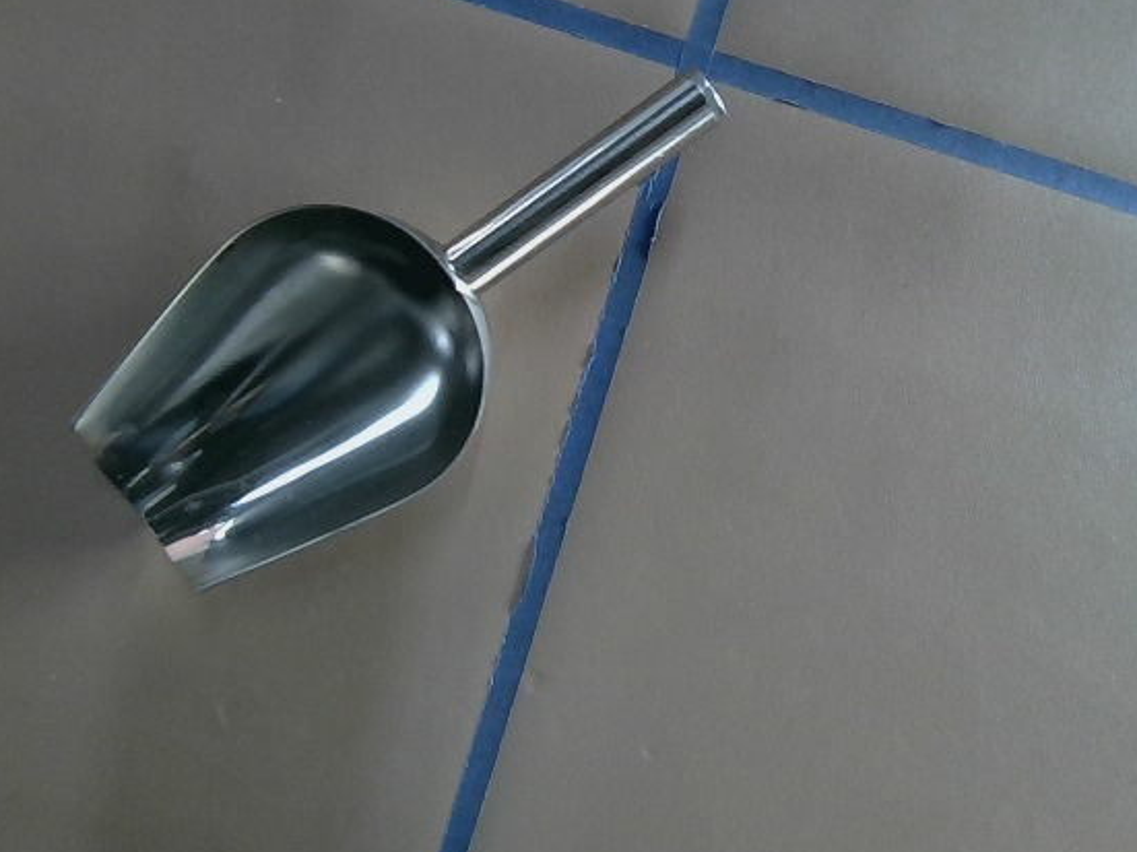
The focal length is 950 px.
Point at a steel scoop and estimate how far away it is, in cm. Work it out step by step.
Pixel: (308, 392)
Edge pixels: (138, 515), (686, 77)
Span in pixels = sqrt((686 - 138)**2 + (515 - 77)**2) = 702 px
Real span ~ 22.9 cm
Depth = focal length * real span / span in pixels = 950 * 22.9 / 702 = 31.0 cm
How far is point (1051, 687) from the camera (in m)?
0.353
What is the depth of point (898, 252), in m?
0.340
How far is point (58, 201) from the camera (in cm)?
32.7
